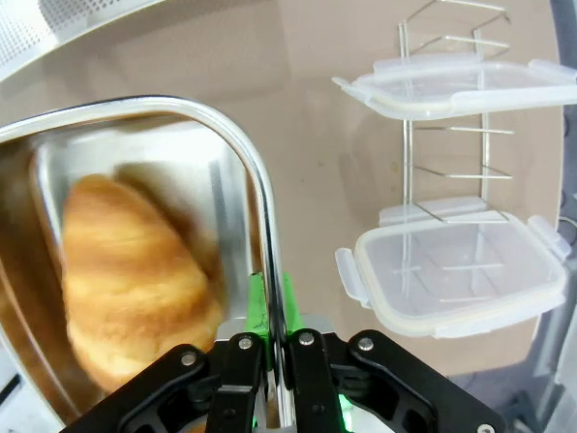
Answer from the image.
Camera-to-point (242, 90) range?
[A] 166 mm
[B] 354 mm
[B]

Measure point (478, 177) to point (368, 178), straight line.
[A] 127 mm
[B] 268 mm
[C] 567 mm
[D] 1197 mm
[A]

Point (404, 264) or point (212, 83): which one is nearer the camera?
[A] point (212, 83)
[B] point (404, 264)
[B]

Would you say point (366, 6) lies more than 410 mm from where the camera is?
[A] No
[B] Yes
[A]

What depth would a depth sensor at the camera report for point (478, 177)?
[A] 137 mm
[B] 219 mm
[C] 351 mm
[D] 562 mm
[C]

What's the distance to point (368, 178) from the camera position?
[A] 366 mm
[B] 202 mm
[A]

